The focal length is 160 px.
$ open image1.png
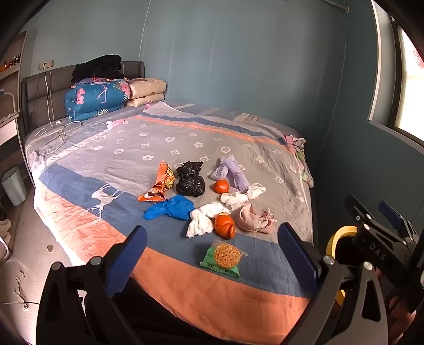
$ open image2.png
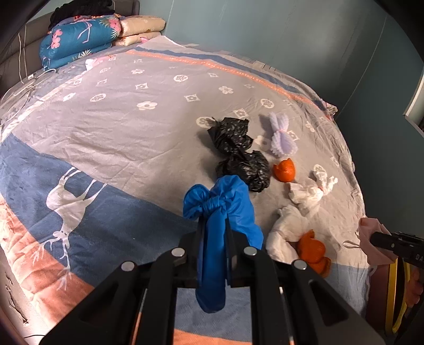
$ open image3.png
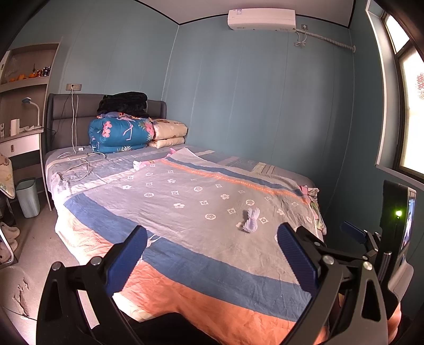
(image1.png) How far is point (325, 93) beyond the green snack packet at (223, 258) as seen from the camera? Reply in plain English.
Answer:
My estimate is 93.2 cm.
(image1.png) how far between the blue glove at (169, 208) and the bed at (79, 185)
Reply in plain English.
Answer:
Just about 34.3 cm.
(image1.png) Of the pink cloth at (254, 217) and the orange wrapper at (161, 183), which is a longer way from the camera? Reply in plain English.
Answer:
The orange wrapper is more distant.
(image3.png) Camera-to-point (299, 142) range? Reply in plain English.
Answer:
Its depth is about 160.4 cm.
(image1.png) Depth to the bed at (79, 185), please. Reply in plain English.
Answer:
Estimated at 40.8 cm.
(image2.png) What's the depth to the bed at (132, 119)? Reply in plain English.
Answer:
Around 28.9 cm.
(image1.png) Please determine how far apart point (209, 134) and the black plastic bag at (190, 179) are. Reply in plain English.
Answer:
Approximately 47.0 cm.
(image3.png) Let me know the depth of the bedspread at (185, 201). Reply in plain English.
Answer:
I'd estimate 74.2 cm.
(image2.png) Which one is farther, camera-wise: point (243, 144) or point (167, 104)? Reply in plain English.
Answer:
Point (167, 104), it's more distant.
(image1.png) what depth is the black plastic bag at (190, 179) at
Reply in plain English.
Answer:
Approximately 45.4 cm.
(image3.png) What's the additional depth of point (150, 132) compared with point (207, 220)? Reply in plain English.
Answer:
95.0 cm, approximately.
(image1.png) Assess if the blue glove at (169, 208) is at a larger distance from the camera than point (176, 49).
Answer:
No.
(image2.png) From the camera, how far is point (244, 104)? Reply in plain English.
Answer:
Point (244, 104) sits about 41.4 cm away.
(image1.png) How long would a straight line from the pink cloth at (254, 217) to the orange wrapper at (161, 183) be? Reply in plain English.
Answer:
Looks like 25.9 cm.
